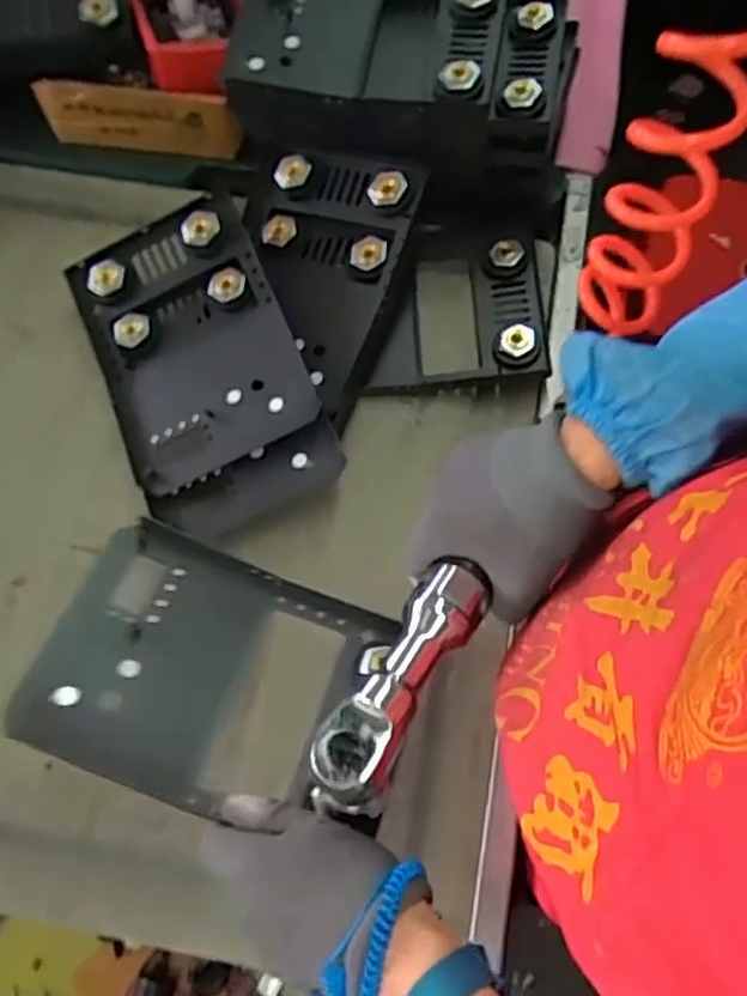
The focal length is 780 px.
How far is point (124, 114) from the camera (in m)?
0.711
